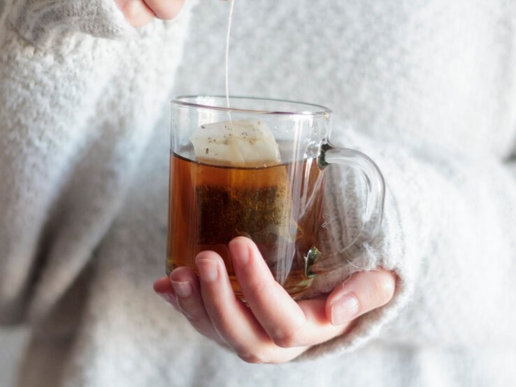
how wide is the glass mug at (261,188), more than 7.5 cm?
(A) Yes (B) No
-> (A) Yes
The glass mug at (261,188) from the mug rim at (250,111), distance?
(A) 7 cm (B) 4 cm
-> (B) 4 cm
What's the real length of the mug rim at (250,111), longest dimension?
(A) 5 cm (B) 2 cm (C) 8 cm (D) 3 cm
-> (C) 8 cm
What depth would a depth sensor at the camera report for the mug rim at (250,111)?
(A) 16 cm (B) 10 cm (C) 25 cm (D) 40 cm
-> (D) 40 cm
